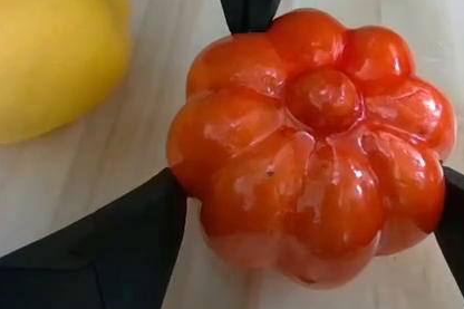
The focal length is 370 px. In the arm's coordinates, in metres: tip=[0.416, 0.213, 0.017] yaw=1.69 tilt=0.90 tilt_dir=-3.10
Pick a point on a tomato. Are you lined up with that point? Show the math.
Tomato: at (313, 131)
Going straight down, the gripper lands at: (318, 187)
Gap right in the picture ≈ -0.006 m
Gap up in the picture ≈ 0.002 m
Picture right, in the arm's axes = (cos(yaw), sin(yaw)) = (cos(1.69), sin(1.69)) = (-0.119, 0.993)
Picture up, in the arm's axes = (-sin(yaw), cos(yaw)) = (-0.993, -0.119)
Move = gap right * picture right + gap up * picture up = -0.006 * (-0.119, 0.993) + 0.002 * (-0.993, -0.119) = (-0.001, -0.006) m
Goal = tip + move = (0.416, 0.213) + (-0.001, -0.006) = (0.415, 0.207) m
Distance to move = sqrt((-0.001)^2 + (-0.006)^2) = 0.006 m
Lined up (within 0.02 m)? 0.006 < 0.02, so yes
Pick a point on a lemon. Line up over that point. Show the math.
Lemon: at (29, 26)
Going straight down, the gripper lands at: (318, 187)
Gap right in the picture ≈ -0.081 m
Gap up in the picture ≈ 0.032 m
Picture right, in the arm's axes = (cos(yaw), sin(yaw)) = (cos(1.69), sin(1.69)) = (-0.119, 0.993)
Picture up, in the arm's axes = (-sin(yaw), cos(yaw)) = (-0.993, -0.119)
Move = gap right * picture right + gap up * picture up = -0.081 * (-0.119, 0.993) + 0.032 * (-0.993, -0.119) = (-0.022, -0.084) m
Goal = tip + move = (0.416, 0.213) + (-0.022, -0.084) = (0.394, 0.129) m
Distance to move = sqrt((-0.022)^2 + (-0.084)^2) = 0.087 m
Already lined up (within 0.02 m)? 0.087 >= 0.02, so no
